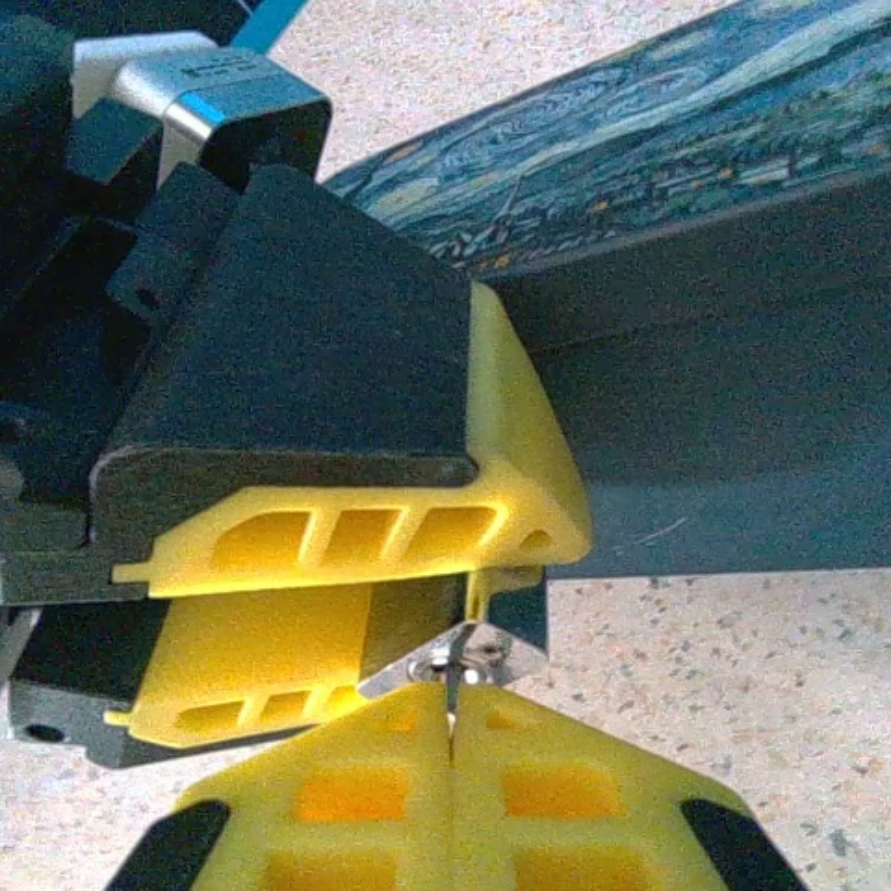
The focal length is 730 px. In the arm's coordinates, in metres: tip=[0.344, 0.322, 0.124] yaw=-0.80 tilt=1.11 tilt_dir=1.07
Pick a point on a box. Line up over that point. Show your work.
Box: at (717, 112)
Where the gripper would land: (691, 805)
Error right in the picture ~ 0.053 m
Error up in the picture ~ 0.083 m
Picture right, in the arm's axes = (cos(yaw), sin(yaw)) = (cos(-0.80), sin(-0.80)) = (0.697, -0.717)
Picture up, in the arm's axes = (-sin(yaw), cos(yaw)) = (0.717, 0.697)
Move = error right * picture right + error up * picture up = 0.053 * (0.697, -0.717) + 0.083 * (0.717, 0.697) = (0.096, 0.020) m
Target = tip + move = (0.344, 0.322) + (0.096, 0.020) = (0.440, 0.342) m
Distance to move = sqrt(0.096**2 + 0.020**2) = 0.098 m
Lined up before the move (within 0.02 m)? 0.098 >= 0.02, so no
